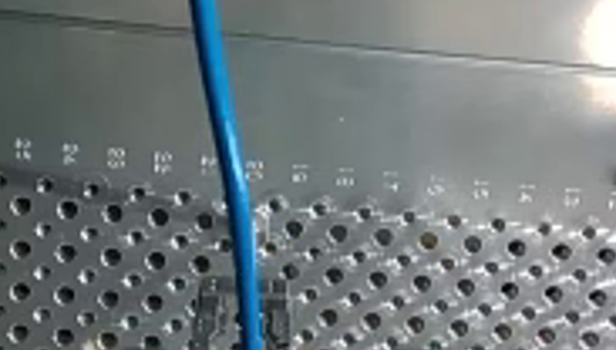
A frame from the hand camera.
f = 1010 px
distance from camera to the spot at (388, 65)? Tell me briefly. -> It's 43.5 cm away.
Estimate the real-world distance between the spot at (408, 1) and the spot at (382, 159). Tell me briefly. -> My estimate is 6.7 cm.
Where along the depth axis is the spot at (382, 344), counting from the camera? Tell me briefly. -> It's 46.2 cm away.
Would you say the spot at (408, 1) lies more than 20 cm from where the camera is? -> Yep
